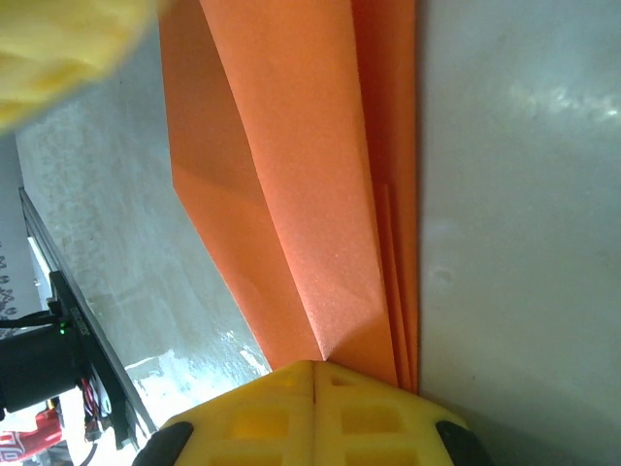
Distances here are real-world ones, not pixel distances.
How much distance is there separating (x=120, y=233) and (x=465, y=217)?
19.2cm

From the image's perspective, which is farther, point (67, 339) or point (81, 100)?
point (67, 339)

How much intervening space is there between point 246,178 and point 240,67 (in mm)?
27

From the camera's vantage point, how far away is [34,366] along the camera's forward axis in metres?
0.31

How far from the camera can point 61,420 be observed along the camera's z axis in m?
0.71

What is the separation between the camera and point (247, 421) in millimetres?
71

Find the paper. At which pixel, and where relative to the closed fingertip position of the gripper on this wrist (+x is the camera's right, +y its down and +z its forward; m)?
(291, 175), offset (-0.005, -0.048, -0.014)

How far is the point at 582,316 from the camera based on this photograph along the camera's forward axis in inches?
2.00

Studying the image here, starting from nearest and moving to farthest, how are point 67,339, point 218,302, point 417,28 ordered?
point 417,28 < point 218,302 < point 67,339

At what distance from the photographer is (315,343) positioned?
0.09 meters

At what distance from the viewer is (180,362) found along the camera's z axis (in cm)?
17.4

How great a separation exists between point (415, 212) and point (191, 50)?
0.08 metres

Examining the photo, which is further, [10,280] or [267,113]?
[10,280]

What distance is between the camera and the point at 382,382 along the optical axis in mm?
78

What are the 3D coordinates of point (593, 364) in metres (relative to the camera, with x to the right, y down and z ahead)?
(0.038, 0.017, 0.051)

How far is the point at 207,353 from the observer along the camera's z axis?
14.9 centimetres

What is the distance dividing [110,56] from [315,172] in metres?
0.04

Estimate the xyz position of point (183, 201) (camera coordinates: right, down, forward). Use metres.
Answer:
(-0.042, -0.012, 0.126)
